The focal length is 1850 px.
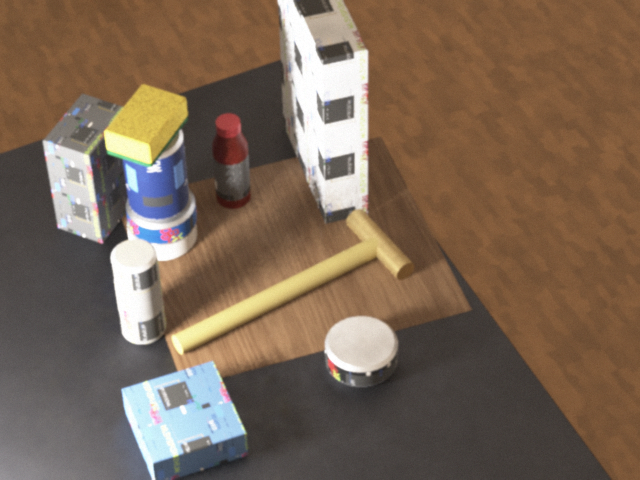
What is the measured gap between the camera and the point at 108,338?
220.8 centimetres

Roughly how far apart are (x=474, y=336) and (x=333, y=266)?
0.193 metres

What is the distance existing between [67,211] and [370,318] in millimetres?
414

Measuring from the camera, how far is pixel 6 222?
2.343 metres

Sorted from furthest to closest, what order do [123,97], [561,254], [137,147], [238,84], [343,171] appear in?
[123,97]
[561,254]
[238,84]
[343,171]
[137,147]

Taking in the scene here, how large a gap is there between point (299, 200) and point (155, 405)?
39.6 centimetres

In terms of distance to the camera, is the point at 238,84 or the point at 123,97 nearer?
the point at 238,84

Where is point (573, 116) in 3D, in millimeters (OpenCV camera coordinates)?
(480, -234, 3503)

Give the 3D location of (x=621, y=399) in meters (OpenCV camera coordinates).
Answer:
(0.495, 0.262, 3.038)

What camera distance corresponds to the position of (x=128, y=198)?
7.375 feet

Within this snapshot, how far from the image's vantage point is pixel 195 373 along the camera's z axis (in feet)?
6.938

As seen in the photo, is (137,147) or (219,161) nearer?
(137,147)

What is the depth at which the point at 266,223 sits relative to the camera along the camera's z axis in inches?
91.82

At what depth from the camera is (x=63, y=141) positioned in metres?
2.220

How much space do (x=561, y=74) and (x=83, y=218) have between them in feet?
5.008

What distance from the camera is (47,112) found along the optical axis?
3537 mm

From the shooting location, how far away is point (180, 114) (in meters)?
2.175

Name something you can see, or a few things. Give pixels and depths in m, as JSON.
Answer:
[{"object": "hammer", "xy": [303, 282], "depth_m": 2.232}]
